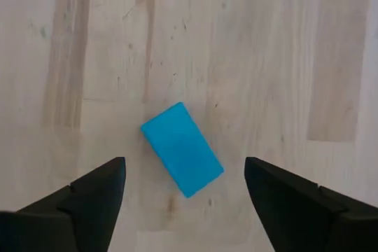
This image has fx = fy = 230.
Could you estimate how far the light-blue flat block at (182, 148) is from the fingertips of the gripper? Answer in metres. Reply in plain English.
I estimate 0.053 m.
